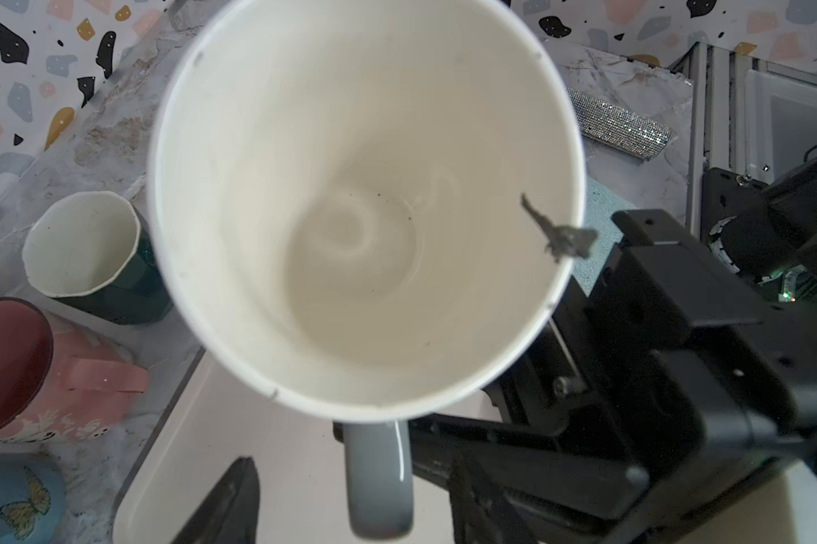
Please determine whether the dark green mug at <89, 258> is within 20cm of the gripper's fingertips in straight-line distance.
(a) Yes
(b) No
(b)
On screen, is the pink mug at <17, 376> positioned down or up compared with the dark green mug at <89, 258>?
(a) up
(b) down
(b)
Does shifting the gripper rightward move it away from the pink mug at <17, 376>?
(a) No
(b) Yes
(b)
